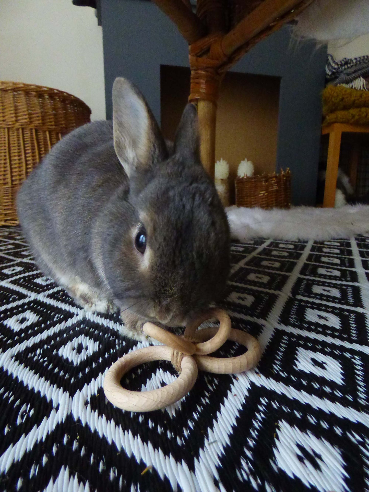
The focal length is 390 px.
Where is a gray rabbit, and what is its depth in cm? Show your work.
Position in the image: (129, 217)
Opposite edges: (84, 125), (180, 323)
Size in pixels = sqrt((180 - 84)^2 + (323 - 125)^2) = 220 px
Physical size ≈ 18.5 cm
Distance from the camera = focal length * physical size / size in pixels = 390 * 18.5 / 220 = 32.8 cm
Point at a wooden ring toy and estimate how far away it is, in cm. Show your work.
Position in the image: (186, 361)
Opposite edges: (105, 394), (247, 333)
Size in pixels = sqrt((247 - 105)^2 + (394 - 333)^2) = 155 px
Physical size ≈ 10.5 cm
Distance from the camera = focal length * physical size / size in pixels = 390 * 10.5 / 155 = 26.4 cm
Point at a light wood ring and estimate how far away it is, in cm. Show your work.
Position in the image: (153, 394)
Opposite edges: (104, 390), (196, 372)
Size in pixels = sqrt((196 - 104)^2 + (390 - 372)^2) = 94 px
Physical size ≈ 5.8 cm
Distance from the camera = focal length * physical size / size in pixels = 390 * 5.8 / 94 = 24.1 cm
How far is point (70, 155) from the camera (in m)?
0.421
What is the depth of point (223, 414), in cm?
24.0
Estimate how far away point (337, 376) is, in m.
0.272
